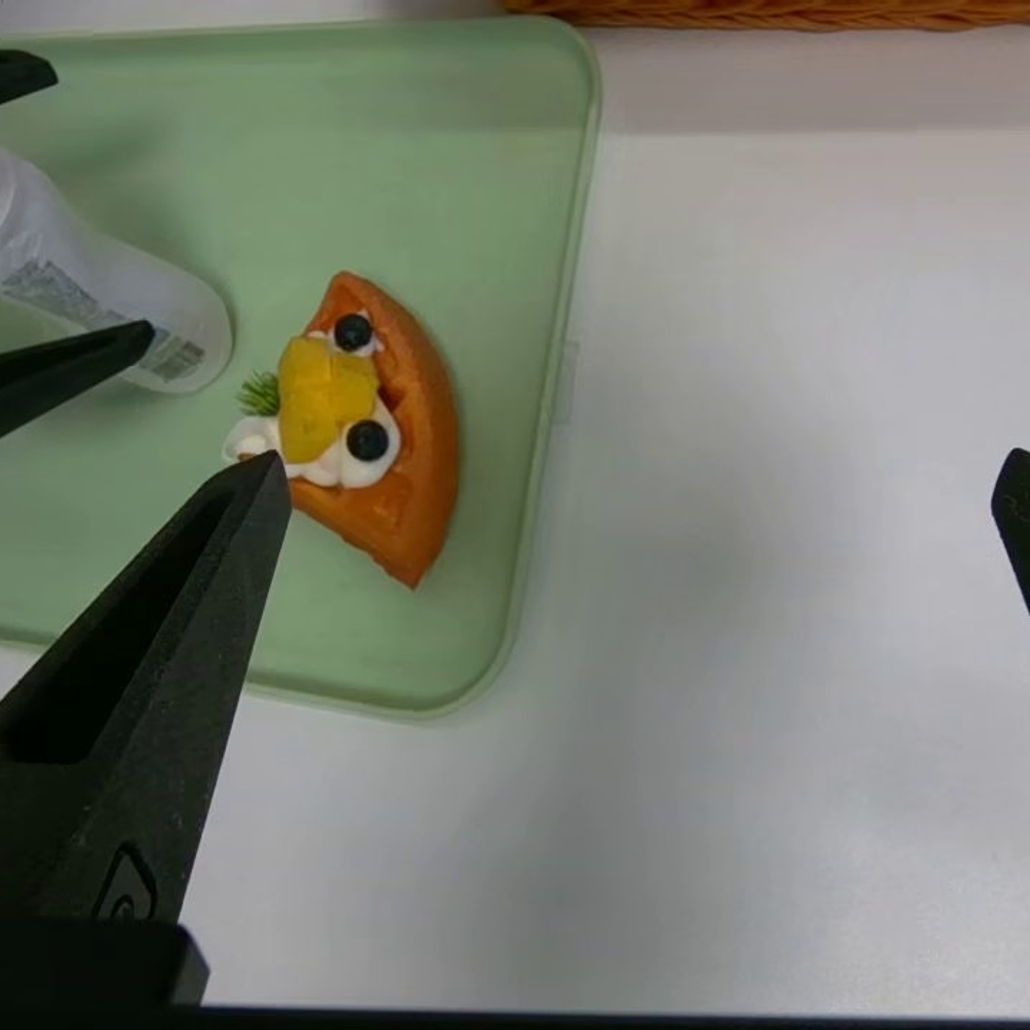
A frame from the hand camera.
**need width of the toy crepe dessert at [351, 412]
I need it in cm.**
7

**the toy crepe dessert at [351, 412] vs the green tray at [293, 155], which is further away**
green tray

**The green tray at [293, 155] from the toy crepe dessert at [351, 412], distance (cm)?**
16

